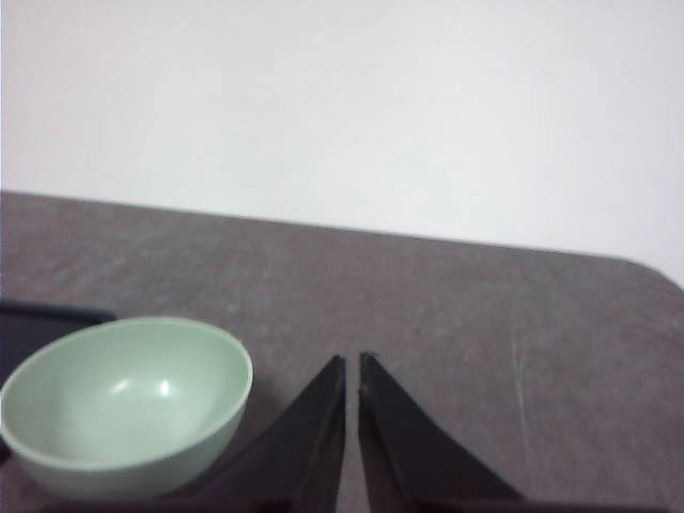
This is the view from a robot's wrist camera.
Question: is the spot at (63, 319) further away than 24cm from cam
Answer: yes

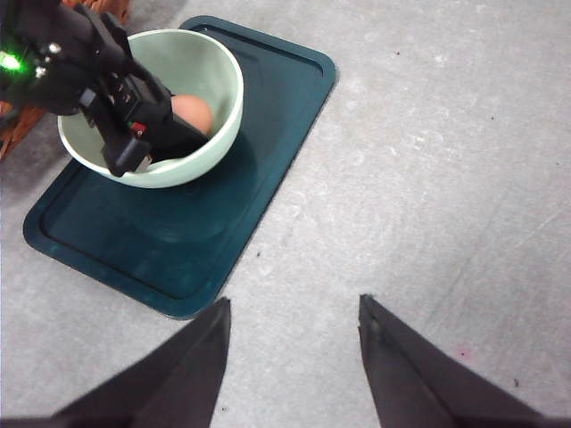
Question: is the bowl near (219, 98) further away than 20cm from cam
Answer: yes

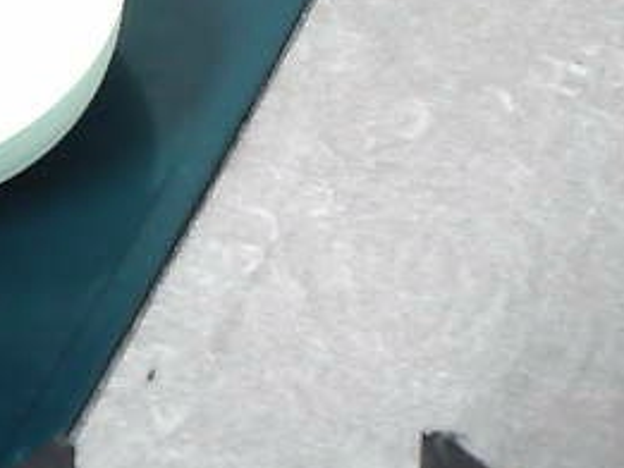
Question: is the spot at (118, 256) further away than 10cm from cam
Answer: yes

